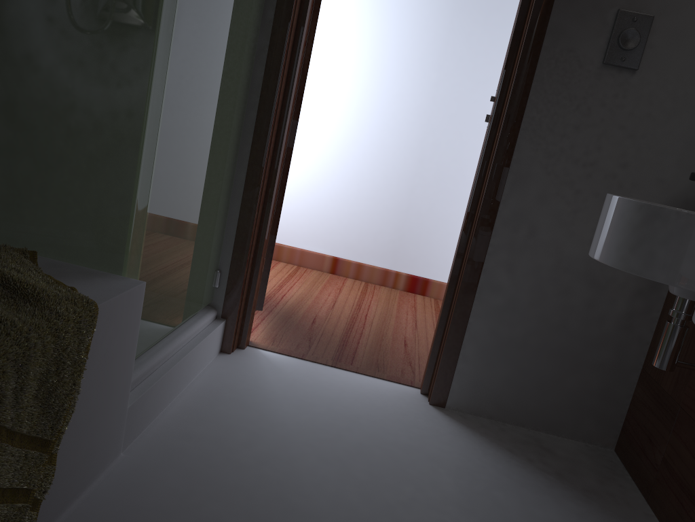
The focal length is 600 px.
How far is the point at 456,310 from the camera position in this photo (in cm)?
209

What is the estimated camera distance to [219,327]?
2.14 metres

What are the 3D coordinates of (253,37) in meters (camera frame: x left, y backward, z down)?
(0.30, -1.95, -0.72)

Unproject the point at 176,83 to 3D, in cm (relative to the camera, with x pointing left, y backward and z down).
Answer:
(41, -145, -42)

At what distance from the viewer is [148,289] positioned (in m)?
1.57

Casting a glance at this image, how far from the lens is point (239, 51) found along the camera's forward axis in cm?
185

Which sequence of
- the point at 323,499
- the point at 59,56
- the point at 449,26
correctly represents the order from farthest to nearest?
the point at 449,26 > the point at 323,499 > the point at 59,56

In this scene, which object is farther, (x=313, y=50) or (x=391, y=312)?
(x=313, y=50)

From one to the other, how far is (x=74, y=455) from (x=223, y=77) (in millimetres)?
1089

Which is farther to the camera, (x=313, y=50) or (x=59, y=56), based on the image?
(x=313, y=50)

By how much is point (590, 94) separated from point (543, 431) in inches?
45.7

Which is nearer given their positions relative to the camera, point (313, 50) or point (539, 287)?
point (539, 287)

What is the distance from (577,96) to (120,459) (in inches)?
66.7

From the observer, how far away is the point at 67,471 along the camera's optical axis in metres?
1.22

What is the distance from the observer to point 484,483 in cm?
172

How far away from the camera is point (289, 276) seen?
346 centimetres

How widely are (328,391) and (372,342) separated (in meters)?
0.60

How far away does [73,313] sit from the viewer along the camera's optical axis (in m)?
1.08

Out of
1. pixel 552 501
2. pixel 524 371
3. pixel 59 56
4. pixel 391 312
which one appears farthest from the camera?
pixel 391 312

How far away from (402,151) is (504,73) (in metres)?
1.58

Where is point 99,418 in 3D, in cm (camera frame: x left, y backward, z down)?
(54, -131, 34)

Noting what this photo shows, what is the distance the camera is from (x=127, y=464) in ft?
4.78

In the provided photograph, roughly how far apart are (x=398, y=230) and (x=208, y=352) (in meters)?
1.85
